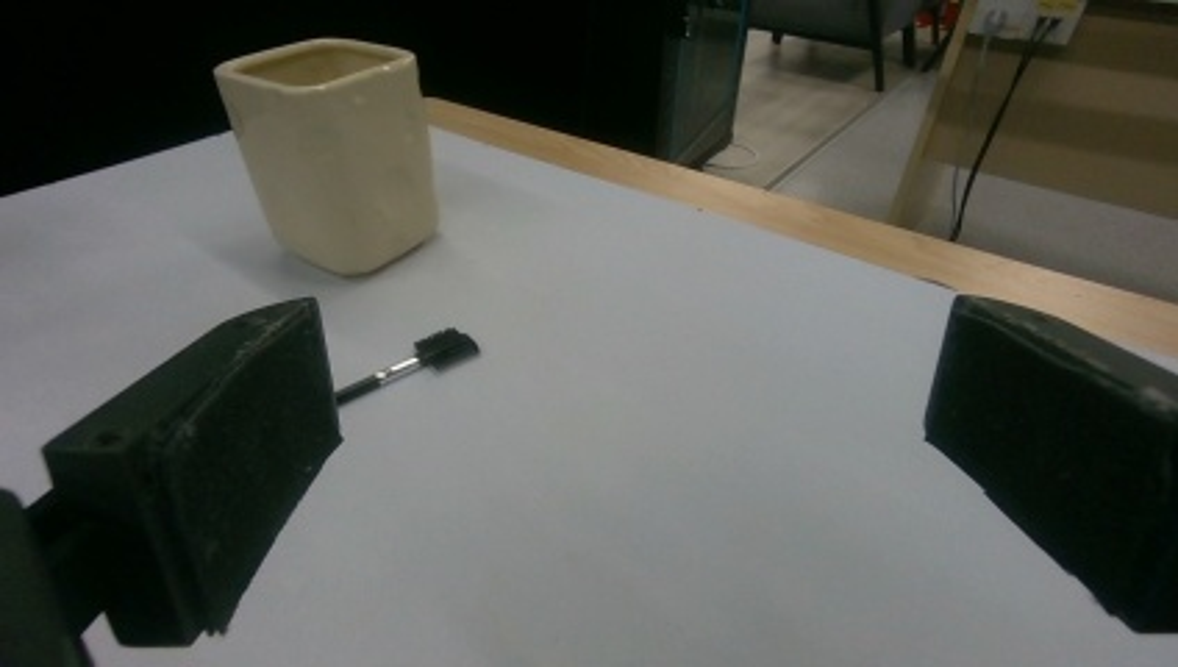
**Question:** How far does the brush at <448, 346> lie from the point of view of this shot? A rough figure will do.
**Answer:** 12 inches

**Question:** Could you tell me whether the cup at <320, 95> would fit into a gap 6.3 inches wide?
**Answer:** yep

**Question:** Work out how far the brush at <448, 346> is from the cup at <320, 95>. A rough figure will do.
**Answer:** 5 inches

